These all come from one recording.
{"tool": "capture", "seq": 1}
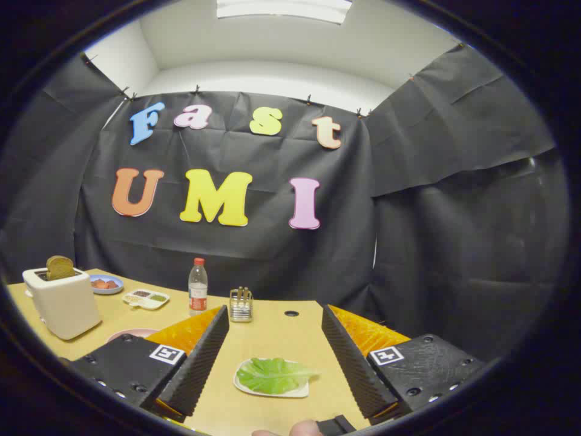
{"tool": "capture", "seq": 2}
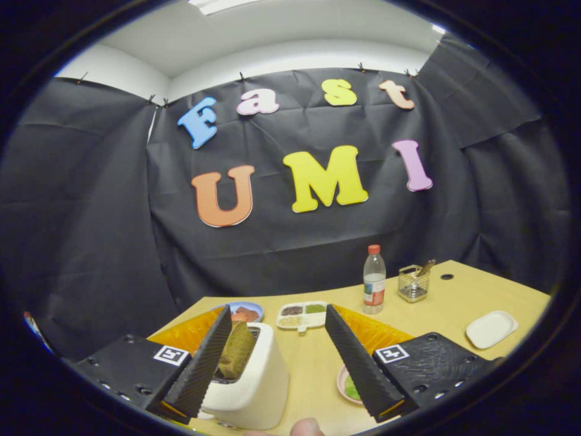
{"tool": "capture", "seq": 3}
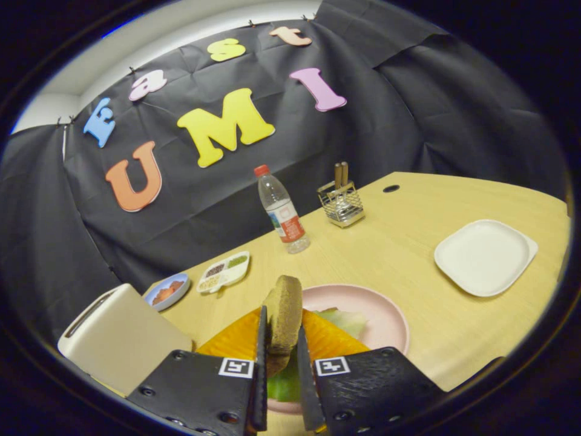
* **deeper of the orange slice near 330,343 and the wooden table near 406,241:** the wooden table
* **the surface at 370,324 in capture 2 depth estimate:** 3.8 inches
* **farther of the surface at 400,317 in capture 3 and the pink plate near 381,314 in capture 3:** the pink plate near 381,314 in capture 3
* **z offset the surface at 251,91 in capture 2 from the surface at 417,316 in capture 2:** 20.9 inches
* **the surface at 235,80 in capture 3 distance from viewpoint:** 25.9 inches
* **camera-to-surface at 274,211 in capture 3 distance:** 16.3 inches
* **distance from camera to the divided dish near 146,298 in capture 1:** 20.2 inches
